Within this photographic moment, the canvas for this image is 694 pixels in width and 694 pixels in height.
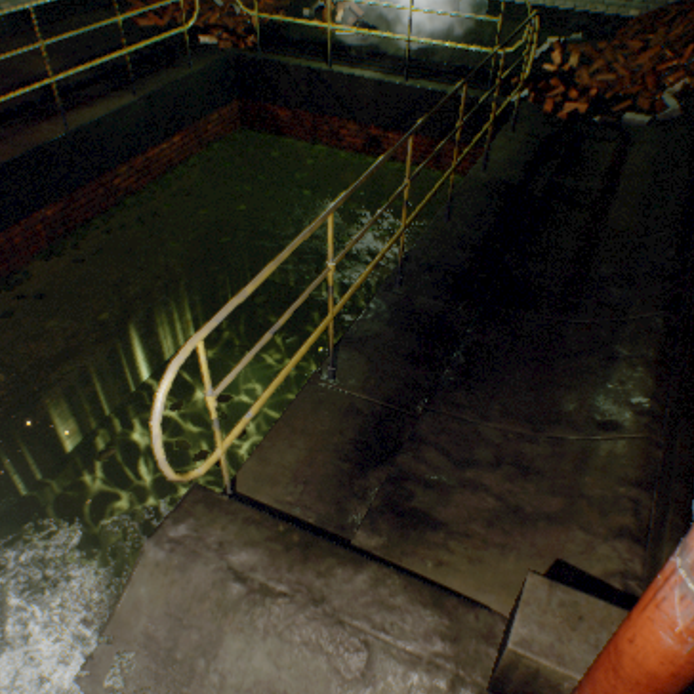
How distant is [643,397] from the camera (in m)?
3.60

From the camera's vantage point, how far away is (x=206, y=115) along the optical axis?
387 inches

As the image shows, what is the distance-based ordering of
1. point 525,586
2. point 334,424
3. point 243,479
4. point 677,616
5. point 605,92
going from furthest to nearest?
point 605,92, point 334,424, point 243,479, point 525,586, point 677,616

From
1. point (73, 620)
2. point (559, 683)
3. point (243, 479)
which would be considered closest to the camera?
point (559, 683)

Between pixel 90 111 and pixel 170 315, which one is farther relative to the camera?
pixel 170 315

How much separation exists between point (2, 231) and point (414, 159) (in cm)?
587

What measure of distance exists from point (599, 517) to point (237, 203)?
9679 mm

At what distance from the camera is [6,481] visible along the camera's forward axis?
323 inches

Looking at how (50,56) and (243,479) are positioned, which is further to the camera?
(50,56)

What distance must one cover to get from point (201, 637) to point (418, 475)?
146 centimetres

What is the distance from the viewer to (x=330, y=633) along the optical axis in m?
2.67

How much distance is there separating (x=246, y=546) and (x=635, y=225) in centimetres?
445

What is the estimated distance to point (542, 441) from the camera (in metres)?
3.63

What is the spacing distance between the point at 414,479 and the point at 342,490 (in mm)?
438

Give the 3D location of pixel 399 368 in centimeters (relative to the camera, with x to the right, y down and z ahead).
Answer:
(38, 18, 442)

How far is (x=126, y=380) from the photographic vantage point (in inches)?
391

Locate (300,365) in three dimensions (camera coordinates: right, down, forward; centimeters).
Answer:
(-89, 40, 1176)

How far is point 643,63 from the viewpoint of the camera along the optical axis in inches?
336

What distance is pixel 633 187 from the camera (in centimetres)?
614

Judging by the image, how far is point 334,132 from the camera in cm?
1009

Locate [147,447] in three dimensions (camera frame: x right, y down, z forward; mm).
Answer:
(-3221, 1658, 9825)

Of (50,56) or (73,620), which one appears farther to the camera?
(50,56)

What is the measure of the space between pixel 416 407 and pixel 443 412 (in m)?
0.25
